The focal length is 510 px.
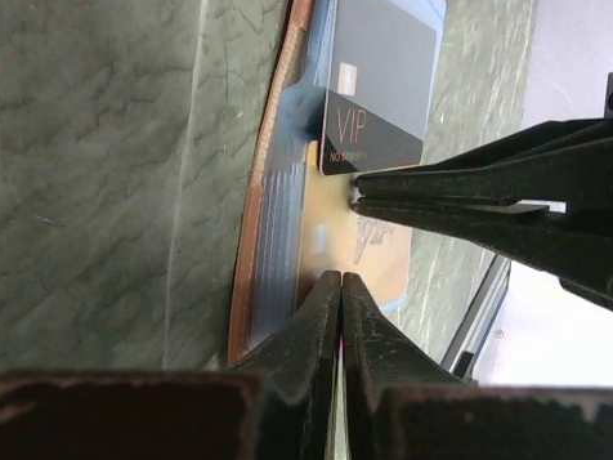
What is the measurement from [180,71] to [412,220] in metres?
0.076

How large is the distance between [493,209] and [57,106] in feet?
0.346

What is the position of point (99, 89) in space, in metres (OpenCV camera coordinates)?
(-0.037, -0.025, 0.093)

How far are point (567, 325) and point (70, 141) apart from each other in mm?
673

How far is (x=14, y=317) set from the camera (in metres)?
0.090

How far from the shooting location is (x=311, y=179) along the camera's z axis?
0.139m

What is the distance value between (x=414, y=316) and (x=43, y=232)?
0.244 metres

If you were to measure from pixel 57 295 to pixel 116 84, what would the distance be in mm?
40

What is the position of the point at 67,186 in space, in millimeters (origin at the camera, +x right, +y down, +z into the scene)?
(-42, -8, 92)

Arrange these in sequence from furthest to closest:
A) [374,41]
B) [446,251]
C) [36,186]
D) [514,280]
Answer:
[514,280]
[446,251]
[374,41]
[36,186]

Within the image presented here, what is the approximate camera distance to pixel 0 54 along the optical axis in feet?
0.255

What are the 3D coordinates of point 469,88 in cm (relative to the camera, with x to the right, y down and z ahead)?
(9.9, -8.6, 29.8)

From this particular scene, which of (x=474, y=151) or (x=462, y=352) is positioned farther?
(x=462, y=352)

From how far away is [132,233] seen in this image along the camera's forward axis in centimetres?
10.6

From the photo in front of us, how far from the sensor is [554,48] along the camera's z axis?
47.6 cm

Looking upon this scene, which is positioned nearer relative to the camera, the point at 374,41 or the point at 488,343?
the point at 374,41

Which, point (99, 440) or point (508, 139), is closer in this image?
point (99, 440)

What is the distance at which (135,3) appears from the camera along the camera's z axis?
95mm

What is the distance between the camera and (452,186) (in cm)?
13.7

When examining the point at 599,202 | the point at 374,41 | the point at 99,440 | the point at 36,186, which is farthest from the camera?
the point at 374,41

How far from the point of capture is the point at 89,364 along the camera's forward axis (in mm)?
105

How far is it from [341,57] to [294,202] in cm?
4.5

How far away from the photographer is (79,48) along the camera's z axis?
0.288ft
